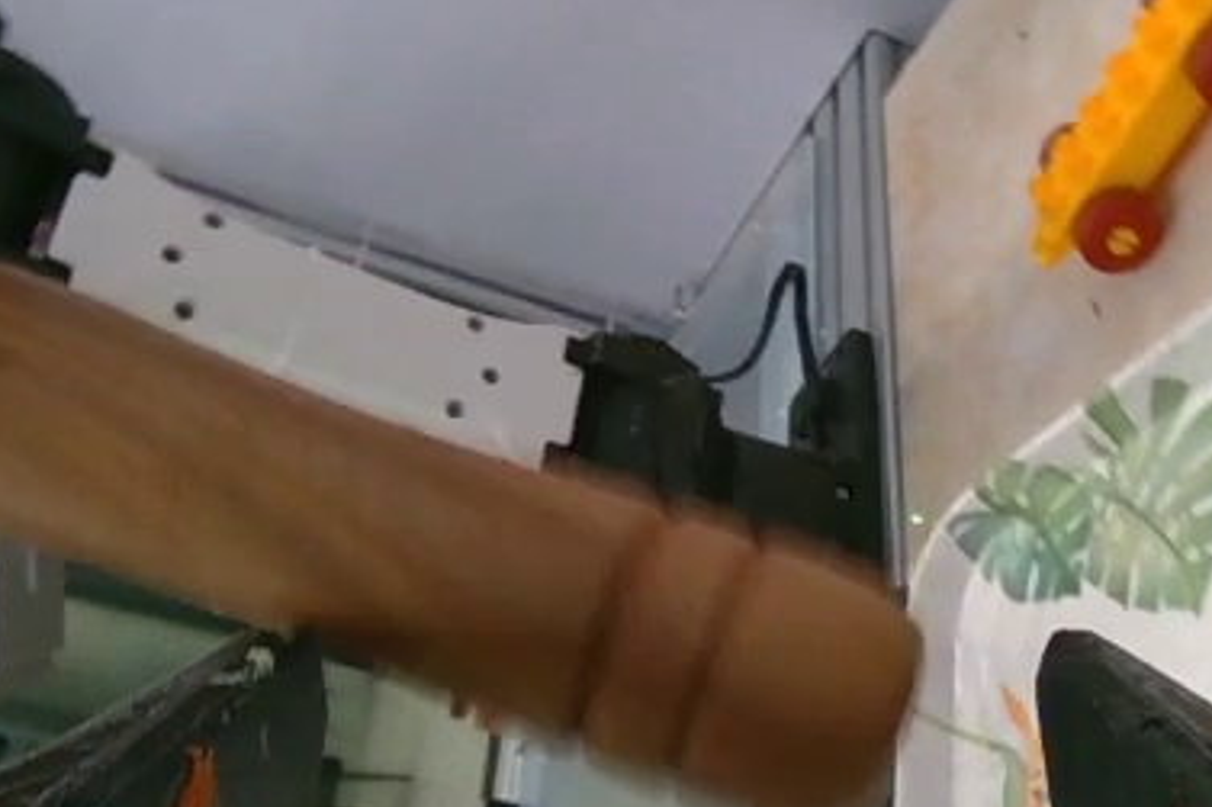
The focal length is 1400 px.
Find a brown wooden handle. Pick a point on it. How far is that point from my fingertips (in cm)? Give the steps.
Where the fingertips would meet: at (671, 658), depth ≈ 14.9 cm
Brown wooden handle: at (673, 641), depth ≈ 13.6 cm
Forward = object depth - fingertip depth = 13.6 - 14.9 = -1.3 cm
Right of the fingertips ≈ 0.1 cm
Down from the fingertips ≈ -0.3 cm
Straight-line distance = √(forward² + right² + down²) = √((-1.3)² + 0.1² + (-0.3)²) = 1.3 cm
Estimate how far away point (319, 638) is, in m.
0.145
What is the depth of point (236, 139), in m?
0.860
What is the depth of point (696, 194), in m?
0.881
